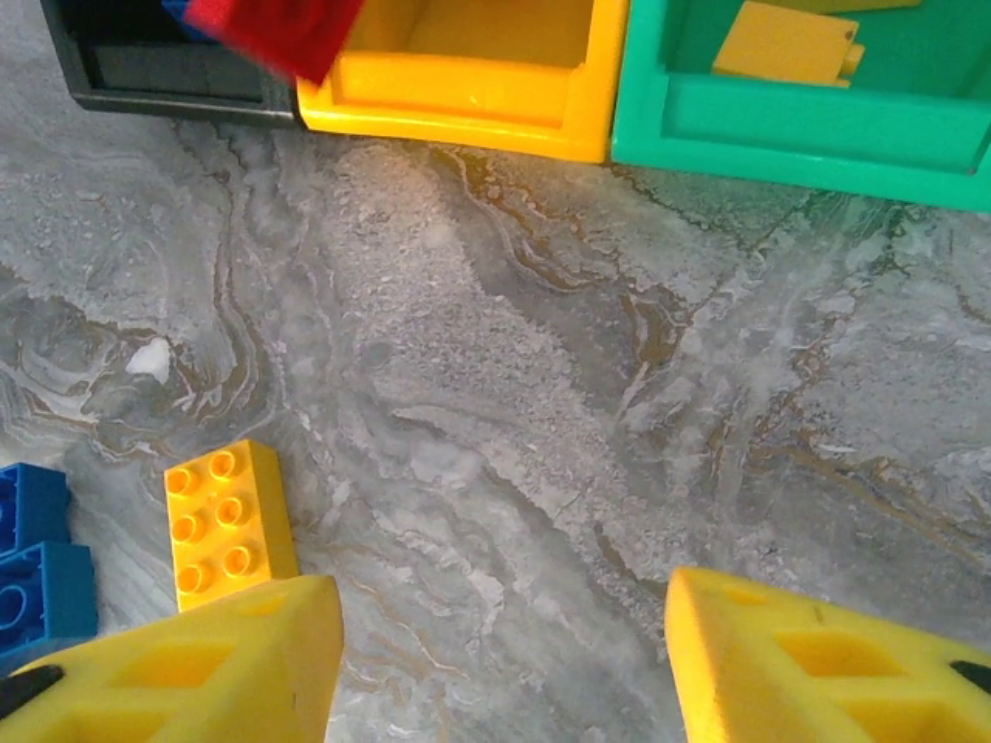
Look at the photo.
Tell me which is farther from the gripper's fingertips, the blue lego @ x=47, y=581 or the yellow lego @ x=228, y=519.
the blue lego

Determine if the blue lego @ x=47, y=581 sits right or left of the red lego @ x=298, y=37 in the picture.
left

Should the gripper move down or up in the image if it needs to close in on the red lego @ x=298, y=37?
up

